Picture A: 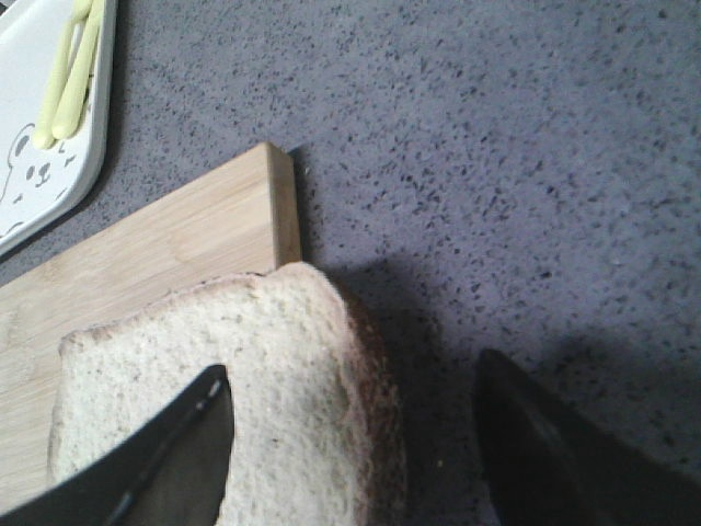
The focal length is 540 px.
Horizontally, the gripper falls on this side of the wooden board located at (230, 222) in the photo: right
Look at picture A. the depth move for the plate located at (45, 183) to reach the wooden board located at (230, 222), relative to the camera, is closer
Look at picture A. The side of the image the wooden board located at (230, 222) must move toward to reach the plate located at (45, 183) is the left.
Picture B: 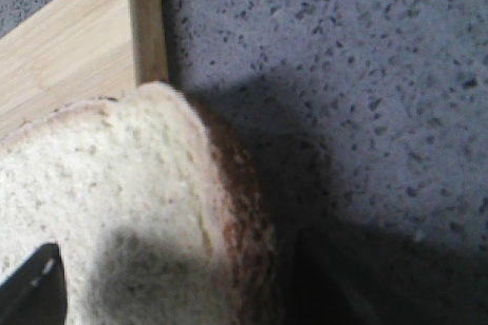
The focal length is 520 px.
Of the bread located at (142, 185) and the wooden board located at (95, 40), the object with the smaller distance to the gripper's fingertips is the bread.
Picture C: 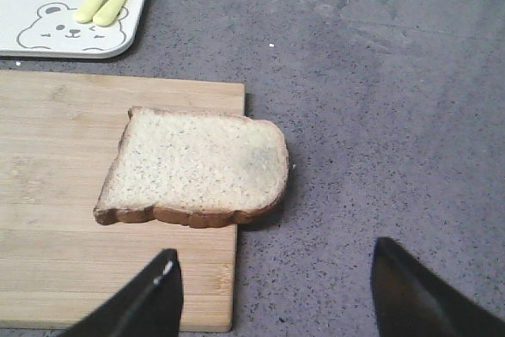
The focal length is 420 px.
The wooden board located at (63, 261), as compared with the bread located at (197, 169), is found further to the left in the image.
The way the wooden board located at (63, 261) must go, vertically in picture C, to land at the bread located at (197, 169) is up.
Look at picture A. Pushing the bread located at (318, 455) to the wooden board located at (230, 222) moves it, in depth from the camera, farther
